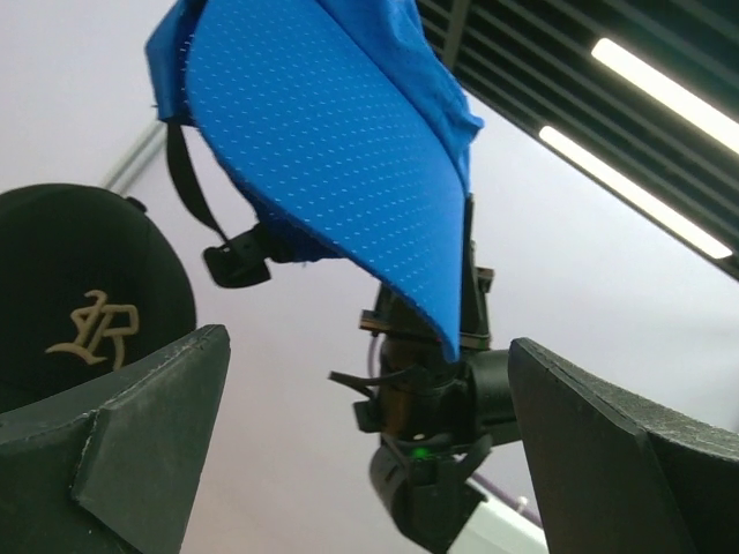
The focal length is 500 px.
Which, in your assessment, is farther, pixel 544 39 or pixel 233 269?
pixel 544 39

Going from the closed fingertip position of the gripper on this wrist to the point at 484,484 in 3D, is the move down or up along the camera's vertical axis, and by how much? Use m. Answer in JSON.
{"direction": "down", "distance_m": 0.148}

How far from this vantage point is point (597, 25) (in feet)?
6.66

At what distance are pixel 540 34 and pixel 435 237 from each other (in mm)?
2545

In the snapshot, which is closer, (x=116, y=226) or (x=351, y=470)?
(x=116, y=226)

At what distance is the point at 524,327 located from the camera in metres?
0.77

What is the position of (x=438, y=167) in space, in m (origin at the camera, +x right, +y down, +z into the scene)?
(0.026, -0.041, 0.189)

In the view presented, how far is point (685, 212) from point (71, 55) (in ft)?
9.45

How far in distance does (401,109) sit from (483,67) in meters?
2.87

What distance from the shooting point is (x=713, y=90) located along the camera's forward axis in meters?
1.92

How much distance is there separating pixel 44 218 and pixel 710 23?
6.956ft

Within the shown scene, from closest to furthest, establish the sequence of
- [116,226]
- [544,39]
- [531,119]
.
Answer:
[116,226]
[544,39]
[531,119]

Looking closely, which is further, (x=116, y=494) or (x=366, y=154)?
(x=366, y=154)

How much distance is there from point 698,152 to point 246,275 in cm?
254.9

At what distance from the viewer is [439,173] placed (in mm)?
189

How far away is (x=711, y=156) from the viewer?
219.2 centimetres

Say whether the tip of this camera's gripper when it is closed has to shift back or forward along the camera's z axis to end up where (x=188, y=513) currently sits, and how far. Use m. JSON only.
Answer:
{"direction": "back", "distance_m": 0.029}

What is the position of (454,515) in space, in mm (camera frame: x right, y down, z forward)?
(61, 170, 353)

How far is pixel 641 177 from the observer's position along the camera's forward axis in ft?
8.66

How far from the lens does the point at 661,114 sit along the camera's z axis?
220.8 cm

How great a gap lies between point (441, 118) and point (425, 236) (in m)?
0.05

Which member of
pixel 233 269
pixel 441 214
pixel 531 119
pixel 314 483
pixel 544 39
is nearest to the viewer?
pixel 441 214

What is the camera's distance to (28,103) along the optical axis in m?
0.62

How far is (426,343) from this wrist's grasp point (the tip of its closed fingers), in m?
0.17

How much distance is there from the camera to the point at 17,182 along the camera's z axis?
2.136 ft

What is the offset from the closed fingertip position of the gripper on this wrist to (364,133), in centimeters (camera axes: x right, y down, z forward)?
(-0.1, -6.7, 1.4)

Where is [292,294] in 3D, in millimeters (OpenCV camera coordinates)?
(-122, 29, 795)
